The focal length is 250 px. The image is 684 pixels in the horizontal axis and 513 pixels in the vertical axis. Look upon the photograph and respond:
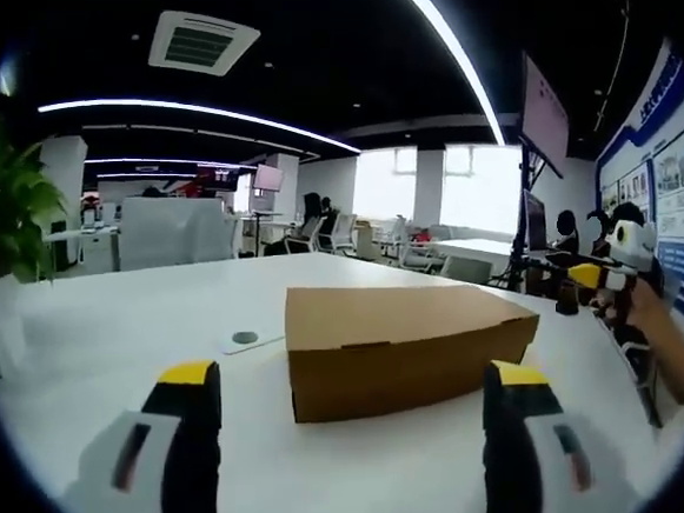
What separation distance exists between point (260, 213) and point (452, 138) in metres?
3.90

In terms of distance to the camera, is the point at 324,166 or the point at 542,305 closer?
the point at 542,305

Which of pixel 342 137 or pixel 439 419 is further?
pixel 342 137

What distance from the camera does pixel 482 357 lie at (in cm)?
22.0

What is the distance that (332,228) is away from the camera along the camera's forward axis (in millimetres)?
3671

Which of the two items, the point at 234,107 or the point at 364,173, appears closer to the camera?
the point at 234,107

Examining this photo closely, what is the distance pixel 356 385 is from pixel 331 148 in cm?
605.9

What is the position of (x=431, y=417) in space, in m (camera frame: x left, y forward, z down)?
(-0.091, 0.204, 0.166)

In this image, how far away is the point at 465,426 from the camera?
0.602 feet

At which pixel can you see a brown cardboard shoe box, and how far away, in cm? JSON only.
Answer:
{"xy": [394, 350], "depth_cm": 19.1}

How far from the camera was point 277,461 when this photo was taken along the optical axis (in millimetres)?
145

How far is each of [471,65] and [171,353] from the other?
2859 millimetres

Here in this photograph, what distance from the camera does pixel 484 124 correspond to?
10.699 feet

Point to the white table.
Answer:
(106, 326)

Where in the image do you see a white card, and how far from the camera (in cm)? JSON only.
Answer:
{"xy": [245, 339], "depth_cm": 34.2}

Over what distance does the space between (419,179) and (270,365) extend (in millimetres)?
5149

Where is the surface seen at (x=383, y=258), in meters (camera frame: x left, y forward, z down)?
(-0.783, 4.674, 0.033)

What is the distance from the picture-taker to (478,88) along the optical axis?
204.0 cm

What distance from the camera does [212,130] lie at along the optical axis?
13.365 ft

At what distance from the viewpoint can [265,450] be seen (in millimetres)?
155
